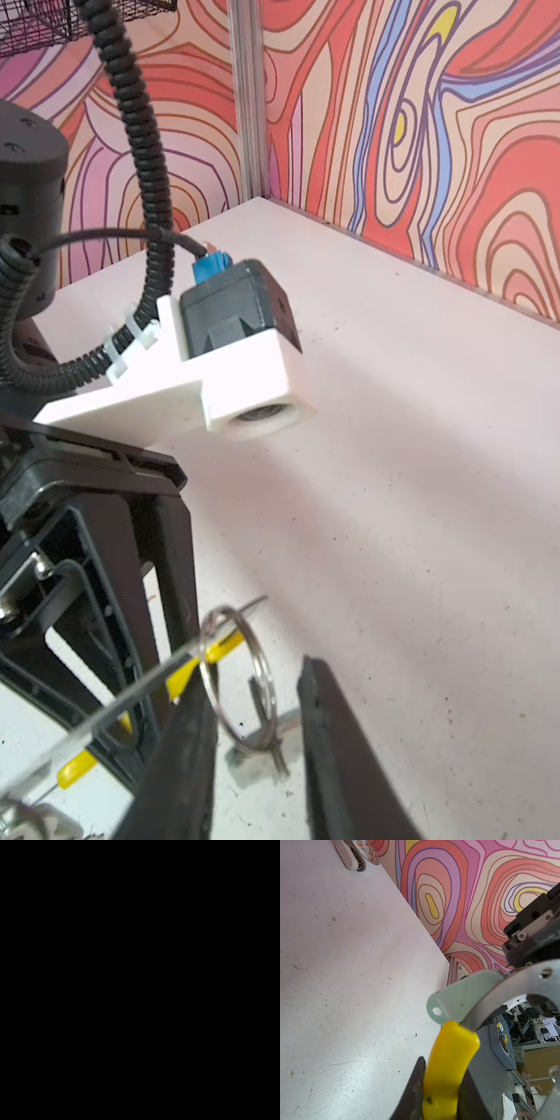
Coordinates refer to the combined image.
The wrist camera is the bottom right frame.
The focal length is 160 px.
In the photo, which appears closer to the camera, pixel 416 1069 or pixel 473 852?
pixel 416 1069

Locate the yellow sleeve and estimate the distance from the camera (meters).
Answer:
[449,1058], 0.065 meters

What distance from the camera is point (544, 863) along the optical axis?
1.445ft

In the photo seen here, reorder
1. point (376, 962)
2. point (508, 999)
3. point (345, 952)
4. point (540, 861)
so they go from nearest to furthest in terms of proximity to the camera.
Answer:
point (508, 999) → point (345, 952) → point (376, 962) → point (540, 861)

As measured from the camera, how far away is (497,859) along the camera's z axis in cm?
47.1

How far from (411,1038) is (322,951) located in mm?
207

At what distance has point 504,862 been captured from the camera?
0.469m

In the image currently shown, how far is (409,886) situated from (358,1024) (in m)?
0.522

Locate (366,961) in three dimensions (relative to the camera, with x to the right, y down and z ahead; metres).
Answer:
(-0.097, -0.033, 0.307)

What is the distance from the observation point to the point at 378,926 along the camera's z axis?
1.229 ft

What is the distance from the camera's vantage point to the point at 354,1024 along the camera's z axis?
0.244m

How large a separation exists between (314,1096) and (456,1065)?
18.9 cm

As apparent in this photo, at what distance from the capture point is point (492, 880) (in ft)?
1.652

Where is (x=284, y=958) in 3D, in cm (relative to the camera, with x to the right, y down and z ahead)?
(-16.2, -2.5, 21.2)

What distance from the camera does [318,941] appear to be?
0.253 m

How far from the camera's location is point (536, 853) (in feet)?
1.425

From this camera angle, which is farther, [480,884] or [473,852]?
[480,884]

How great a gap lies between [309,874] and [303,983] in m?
0.189
